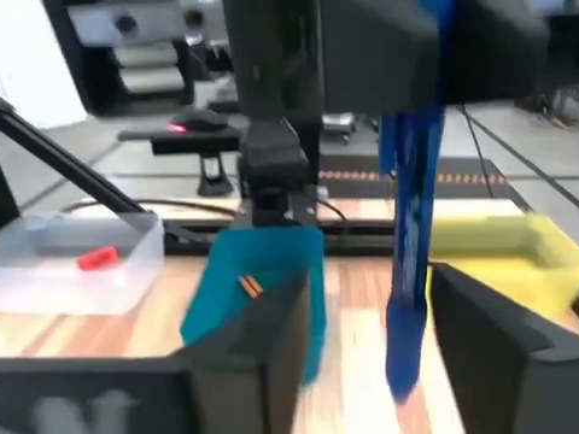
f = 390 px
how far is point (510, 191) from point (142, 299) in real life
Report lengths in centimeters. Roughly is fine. 265
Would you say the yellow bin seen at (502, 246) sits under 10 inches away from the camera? No
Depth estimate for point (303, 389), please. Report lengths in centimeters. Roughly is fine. 35
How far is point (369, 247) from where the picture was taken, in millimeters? 528
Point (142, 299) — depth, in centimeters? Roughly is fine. 48
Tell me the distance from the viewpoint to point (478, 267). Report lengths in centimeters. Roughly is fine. 49
